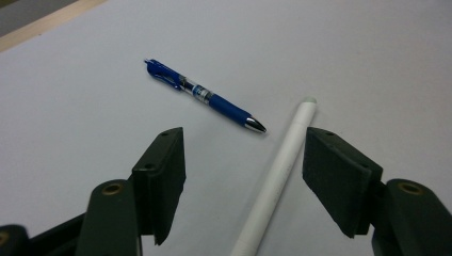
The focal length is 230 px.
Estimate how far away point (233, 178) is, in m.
0.17
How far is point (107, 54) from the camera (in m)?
0.27
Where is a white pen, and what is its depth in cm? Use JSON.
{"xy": [277, 176], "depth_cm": 15.7}
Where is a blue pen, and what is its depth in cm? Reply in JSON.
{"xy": [206, 96], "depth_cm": 20.0}
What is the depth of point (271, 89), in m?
0.21
